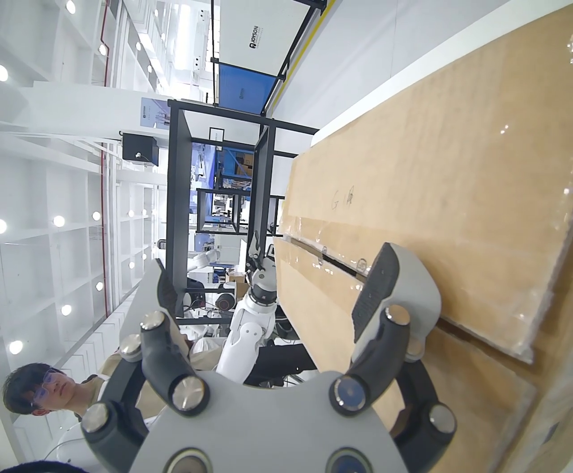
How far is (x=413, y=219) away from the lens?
110 millimetres

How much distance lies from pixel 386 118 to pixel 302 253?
0.156 metres

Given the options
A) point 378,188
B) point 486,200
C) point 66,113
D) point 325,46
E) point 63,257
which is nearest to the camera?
point 486,200

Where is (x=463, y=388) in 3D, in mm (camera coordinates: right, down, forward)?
(73, 63, 82)

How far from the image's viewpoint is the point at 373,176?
142 millimetres

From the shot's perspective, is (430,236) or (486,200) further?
(430,236)

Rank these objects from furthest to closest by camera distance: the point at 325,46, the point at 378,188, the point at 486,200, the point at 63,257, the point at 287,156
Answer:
1. the point at 63,257
2. the point at 325,46
3. the point at 287,156
4. the point at 378,188
5. the point at 486,200

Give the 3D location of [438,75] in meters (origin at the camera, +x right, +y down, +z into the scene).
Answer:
(0.077, -0.078, 0.100)

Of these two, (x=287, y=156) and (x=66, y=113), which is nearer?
(x=287, y=156)

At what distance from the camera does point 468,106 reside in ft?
0.286

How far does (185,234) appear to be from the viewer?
0.947m

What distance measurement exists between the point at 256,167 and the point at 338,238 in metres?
0.946

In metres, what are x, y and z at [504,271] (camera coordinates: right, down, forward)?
(0.078, 0.013, 0.071)

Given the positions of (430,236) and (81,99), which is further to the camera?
(81,99)

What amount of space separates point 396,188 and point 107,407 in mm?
153

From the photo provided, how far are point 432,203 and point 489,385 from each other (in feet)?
0.249

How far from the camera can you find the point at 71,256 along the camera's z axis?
361.8 cm

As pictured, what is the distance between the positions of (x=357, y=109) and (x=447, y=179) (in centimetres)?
44.2

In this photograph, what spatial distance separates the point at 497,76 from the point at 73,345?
5571 mm

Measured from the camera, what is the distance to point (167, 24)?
423.6cm

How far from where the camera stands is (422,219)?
0.106 metres

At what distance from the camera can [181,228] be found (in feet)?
2.844

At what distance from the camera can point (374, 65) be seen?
1329 millimetres
